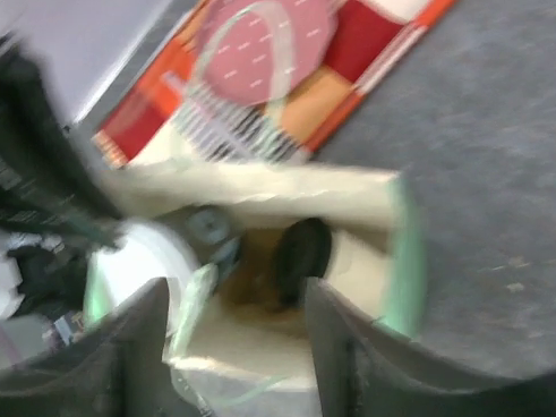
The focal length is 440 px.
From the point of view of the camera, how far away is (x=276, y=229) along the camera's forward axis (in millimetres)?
449

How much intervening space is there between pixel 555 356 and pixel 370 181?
29.6cm

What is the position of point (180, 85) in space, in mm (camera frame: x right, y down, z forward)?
(-141, -178, 639)

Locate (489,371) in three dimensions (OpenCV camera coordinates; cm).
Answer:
(20.6, 15.9, 44.0)

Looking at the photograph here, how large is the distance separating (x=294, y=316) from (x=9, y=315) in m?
0.340

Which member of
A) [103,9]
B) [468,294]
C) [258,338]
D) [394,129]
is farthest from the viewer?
[103,9]

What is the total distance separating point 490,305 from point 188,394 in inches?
14.44

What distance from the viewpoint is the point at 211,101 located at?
614mm

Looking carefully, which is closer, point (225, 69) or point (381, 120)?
point (381, 120)

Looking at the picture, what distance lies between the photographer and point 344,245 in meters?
0.391

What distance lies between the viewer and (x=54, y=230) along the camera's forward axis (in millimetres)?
273

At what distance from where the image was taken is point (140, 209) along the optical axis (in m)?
0.343

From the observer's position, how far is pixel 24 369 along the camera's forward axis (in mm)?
73

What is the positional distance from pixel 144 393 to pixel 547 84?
50.8cm

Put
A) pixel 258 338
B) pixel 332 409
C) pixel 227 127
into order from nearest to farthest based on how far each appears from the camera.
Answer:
pixel 332 409 < pixel 258 338 < pixel 227 127

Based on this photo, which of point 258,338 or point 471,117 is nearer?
point 258,338

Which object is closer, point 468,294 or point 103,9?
point 468,294

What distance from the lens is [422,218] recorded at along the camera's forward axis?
489mm

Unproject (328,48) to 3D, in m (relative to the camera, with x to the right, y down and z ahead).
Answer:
(0.062, -0.198, 0.561)

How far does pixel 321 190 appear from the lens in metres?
0.299

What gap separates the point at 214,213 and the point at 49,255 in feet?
1.022

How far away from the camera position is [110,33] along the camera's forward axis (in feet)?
2.389

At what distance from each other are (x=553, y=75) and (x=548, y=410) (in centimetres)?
52.5
